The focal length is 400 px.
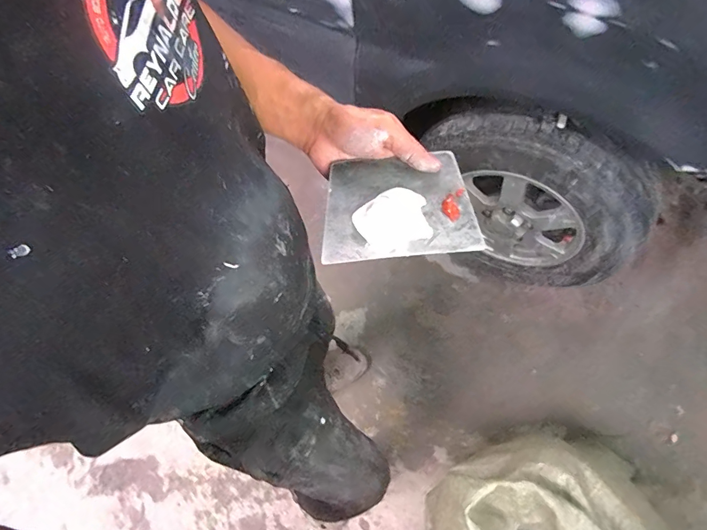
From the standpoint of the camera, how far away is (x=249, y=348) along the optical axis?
0.359 m

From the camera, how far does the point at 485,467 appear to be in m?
0.780

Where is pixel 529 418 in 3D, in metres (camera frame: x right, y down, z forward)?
(0.533, 0.467, 1.193)

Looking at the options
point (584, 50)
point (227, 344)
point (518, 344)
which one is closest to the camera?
point (227, 344)

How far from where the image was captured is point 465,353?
132.3 cm

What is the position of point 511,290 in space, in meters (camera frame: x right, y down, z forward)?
(0.550, 0.090, 1.386)

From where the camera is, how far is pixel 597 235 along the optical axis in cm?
95.0

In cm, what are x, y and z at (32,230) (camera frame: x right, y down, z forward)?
(-13.7, -1.5, 17.4)

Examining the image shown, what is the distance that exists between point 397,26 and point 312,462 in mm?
788

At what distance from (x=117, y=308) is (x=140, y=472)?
1.263 m

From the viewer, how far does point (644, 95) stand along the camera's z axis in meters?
0.655

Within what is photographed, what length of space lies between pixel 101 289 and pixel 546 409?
4.255 ft

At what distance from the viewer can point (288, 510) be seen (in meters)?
1.121

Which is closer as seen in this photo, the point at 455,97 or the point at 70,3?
the point at 70,3

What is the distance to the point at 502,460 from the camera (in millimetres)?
782

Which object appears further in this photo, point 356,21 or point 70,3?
point 356,21

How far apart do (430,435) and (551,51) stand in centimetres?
100.2

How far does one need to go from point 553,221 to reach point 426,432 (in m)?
0.697

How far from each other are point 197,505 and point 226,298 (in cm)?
114.6

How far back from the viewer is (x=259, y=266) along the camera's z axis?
32.8cm

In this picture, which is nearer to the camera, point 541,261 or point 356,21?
point 356,21

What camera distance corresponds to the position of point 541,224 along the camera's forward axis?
104.4 cm

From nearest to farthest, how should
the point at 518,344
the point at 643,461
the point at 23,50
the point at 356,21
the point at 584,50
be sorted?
the point at 23,50
the point at 584,50
the point at 356,21
the point at 643,461
the point at 518,344
